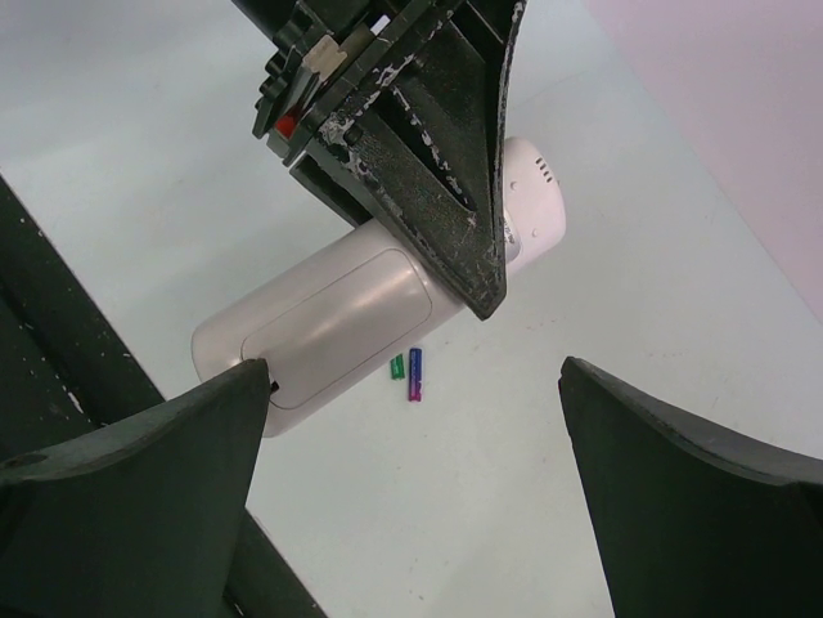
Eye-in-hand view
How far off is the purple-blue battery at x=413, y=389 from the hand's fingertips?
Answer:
254 millimeters
